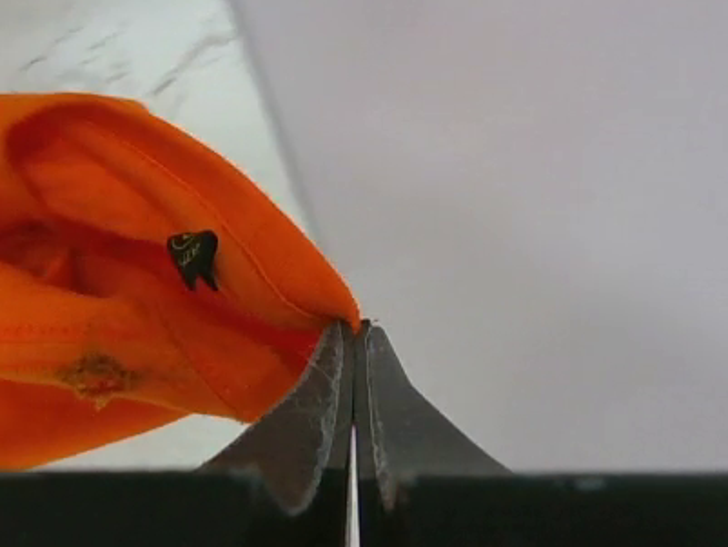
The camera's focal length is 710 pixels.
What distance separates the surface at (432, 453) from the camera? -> 8.2 centimetres
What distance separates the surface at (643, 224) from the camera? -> 43.3 centimetres
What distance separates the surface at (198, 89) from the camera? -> 57.8 centimetres
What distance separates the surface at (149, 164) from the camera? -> 22.2 centimetres
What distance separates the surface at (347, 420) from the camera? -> 9.8 centimetres
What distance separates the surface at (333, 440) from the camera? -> 8.8 centimetres
